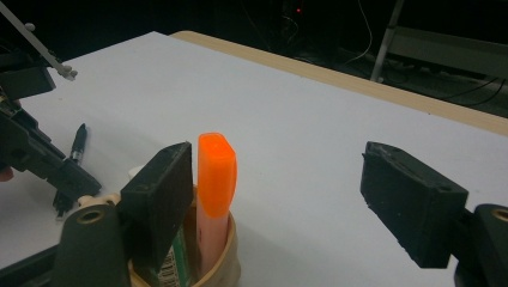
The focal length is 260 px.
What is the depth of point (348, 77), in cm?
46.9
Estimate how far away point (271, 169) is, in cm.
28.6
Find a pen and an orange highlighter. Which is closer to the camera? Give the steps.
Pen: pixel (62, 202), depth ≈ 24.5 cm
Orange highlighter: pixel (216, 152), depth ≈ 12.4 cm
Compare the depths: 12.4 < 24.5
Answer: orange highlighter
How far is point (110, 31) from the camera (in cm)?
119.3
